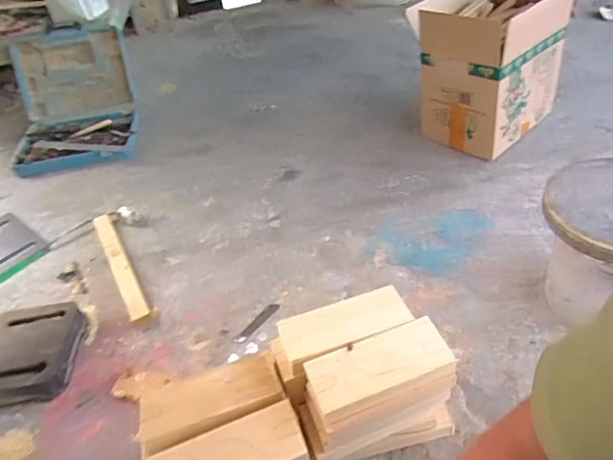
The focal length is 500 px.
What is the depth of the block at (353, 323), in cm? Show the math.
Edges: (280, 346), (405, 304)
Real size ~ 18.0 cm
Size in the image = sqrt((405 - 280)**2 + (346 - 304)**2) = 132 px
Depth = focal length * real size / size in the image = 500 * 18.0 / 132 = 68.2 cm
